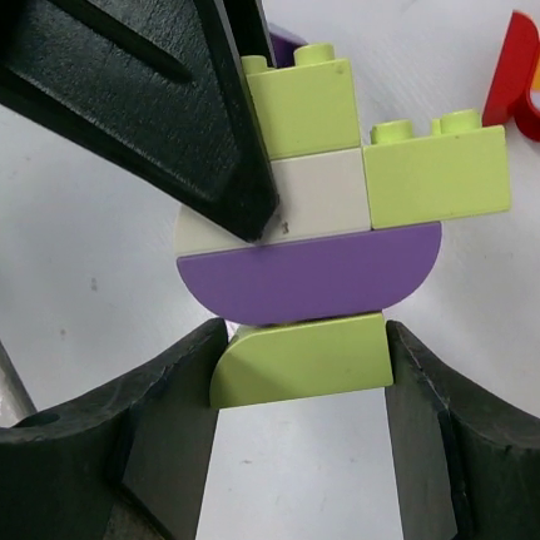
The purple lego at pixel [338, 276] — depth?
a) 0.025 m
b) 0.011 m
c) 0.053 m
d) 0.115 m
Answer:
d
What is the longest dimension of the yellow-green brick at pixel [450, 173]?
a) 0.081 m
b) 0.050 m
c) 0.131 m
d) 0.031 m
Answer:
d
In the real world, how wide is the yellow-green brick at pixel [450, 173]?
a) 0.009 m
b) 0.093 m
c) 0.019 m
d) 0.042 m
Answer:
c
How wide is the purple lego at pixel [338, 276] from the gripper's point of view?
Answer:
0.019 m
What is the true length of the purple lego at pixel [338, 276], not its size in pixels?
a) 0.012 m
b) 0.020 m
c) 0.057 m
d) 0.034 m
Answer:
c
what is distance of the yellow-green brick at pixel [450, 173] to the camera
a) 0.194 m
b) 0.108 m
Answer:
b
